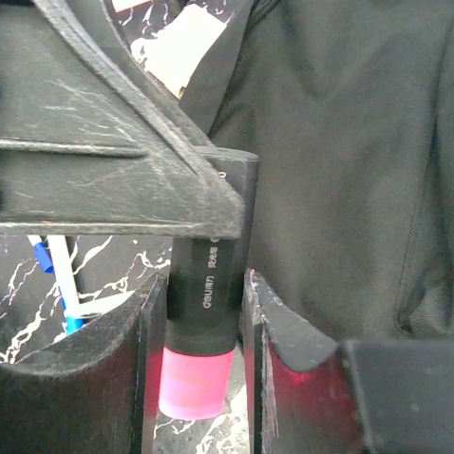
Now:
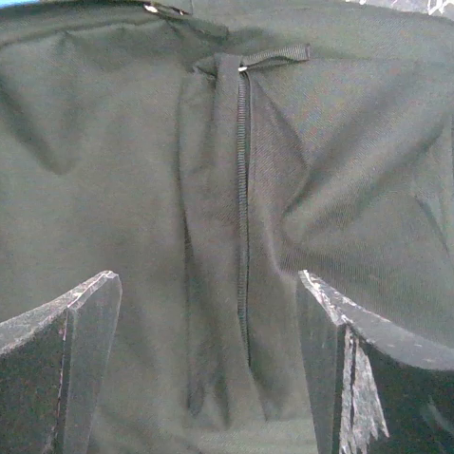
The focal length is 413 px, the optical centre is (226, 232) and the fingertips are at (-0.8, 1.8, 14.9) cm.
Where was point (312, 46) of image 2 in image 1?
out of view
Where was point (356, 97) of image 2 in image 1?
out of view
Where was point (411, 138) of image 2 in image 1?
out of view
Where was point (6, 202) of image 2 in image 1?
[267, 116]
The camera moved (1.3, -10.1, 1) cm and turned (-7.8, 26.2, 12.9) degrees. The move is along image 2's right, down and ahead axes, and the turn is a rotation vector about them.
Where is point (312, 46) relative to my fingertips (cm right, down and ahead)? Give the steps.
In image 1: out of view, so can't triangulate
Estimated depth ≈ 24.9 cm
Right of the camera = (x - centre x) * depth / focal length = (312 - 226) * 24.9 / 413 = 5.2 cm
Down from the camera = (y - centre y) * depth / focal length = (46 - 232) * 24.9 / 413 = -11.2 cm
From the fingertips = (right, down, depth) - fingertips = (5.2, -11.2, 24.9) - (-0.8, 1.8, 14.9) = (6.0, -13.0, 10.0) cm
Would the fingertips close on that exact spot? no
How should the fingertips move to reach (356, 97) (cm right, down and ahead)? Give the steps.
In image 1: out of view, so can't triangulate
Estimated depth ≈ 24.2 cm
Right of the camera = (x - centre x) * depth / focal length = (356 - 226) * 24.2 / 413 = 7.6 cm
Down from the camera = (y - centre y) * depth / focal length = (97 - 232) * 24.2 / 413 = -7.9 cm
From the fingertips = (right, down, depth) - fingertips = (7.6, -7.9, 24.2) - (-0.8, 1.8, 14.9) = (8.4, -9.7, 9.3) cm
Would the fingertips close on that exact spot? no
